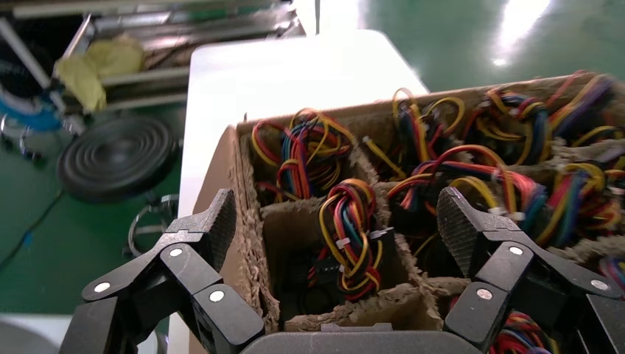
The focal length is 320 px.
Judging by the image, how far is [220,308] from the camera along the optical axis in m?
0.077

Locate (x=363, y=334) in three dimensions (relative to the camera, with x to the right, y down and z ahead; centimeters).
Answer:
(1.0, 3.1, 6.5)

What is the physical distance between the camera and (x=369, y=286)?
0.625 ft

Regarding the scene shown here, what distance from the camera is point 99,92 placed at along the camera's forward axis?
1.241m

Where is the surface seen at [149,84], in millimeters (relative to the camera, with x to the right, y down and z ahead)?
(-696, -405, 1345)

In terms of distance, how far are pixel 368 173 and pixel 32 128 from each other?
1.987m

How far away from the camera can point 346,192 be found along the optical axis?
0.201 metres

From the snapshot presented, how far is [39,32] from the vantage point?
4.193 feet

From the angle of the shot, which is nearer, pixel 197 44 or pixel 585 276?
pixel 585 276

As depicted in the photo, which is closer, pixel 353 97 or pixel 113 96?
pixel 353 97

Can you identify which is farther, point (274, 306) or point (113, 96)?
point (113, 96)

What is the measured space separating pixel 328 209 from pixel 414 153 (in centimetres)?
11.3

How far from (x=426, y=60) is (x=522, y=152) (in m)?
2.085

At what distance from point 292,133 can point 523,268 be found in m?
0.193

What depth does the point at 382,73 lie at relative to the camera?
81.3 cm

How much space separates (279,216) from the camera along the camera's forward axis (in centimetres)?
24.1

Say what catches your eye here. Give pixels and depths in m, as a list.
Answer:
- white table [295, 74]: 0.821 m

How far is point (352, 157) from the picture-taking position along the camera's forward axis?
27.7cm
